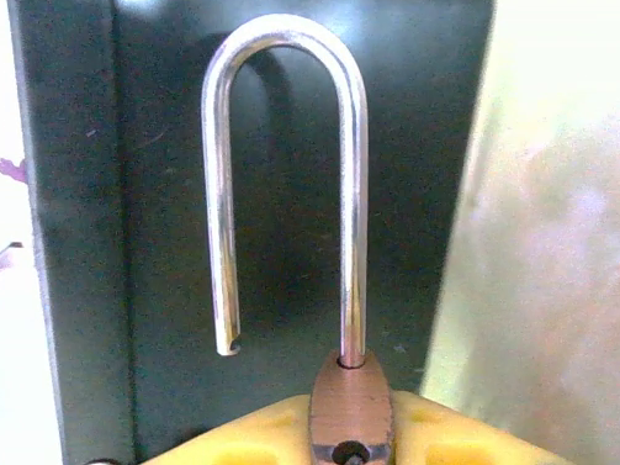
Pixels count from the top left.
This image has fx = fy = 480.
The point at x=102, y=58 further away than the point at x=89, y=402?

No

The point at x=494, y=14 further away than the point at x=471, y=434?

Yes

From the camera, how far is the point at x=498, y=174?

94mm

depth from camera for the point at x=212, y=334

103mm

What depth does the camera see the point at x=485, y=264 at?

98mm

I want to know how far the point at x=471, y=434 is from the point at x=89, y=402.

76mm

